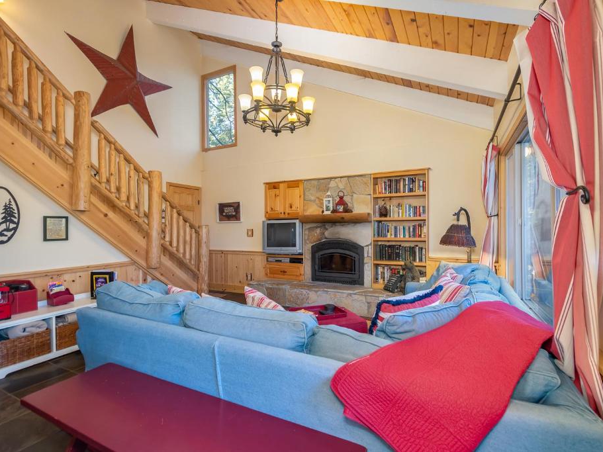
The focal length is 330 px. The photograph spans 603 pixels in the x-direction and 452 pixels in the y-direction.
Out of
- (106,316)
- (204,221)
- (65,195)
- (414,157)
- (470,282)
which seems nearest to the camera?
(106,316)

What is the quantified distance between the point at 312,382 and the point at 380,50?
3.51 metres

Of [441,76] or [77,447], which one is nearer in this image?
[77,447]

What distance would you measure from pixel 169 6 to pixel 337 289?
5.41 metres

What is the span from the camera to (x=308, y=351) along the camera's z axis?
1.55m

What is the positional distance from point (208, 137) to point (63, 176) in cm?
367

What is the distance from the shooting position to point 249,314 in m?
1.72

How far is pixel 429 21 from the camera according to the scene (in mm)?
2888

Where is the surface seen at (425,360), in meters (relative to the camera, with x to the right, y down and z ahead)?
(0.45, 0.49, 1.19)

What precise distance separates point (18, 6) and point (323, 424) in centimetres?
584

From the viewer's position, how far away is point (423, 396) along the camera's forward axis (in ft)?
3.49

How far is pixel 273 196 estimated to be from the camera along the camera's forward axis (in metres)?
6.22

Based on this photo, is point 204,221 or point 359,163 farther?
point 204,221

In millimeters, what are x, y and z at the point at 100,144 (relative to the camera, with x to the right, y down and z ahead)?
(-2481, -1006, 3972)

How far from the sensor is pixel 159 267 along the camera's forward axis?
4.64 meters

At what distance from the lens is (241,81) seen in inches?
255

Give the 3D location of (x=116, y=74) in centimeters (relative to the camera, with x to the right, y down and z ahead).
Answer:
(-300, -245, 520)

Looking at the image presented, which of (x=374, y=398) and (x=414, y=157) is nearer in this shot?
(x=374, y=398)

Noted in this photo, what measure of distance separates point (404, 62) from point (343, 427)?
11.5ft

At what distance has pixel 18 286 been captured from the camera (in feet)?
10.7

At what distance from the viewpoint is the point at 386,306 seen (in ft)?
6.44

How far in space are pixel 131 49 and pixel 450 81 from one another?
5057 mm

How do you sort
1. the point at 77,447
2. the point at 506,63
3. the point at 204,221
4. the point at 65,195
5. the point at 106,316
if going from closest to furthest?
the point at 77,447
the point at 106,316
the point at 506,63
the point at 65,195
the point at 204,221
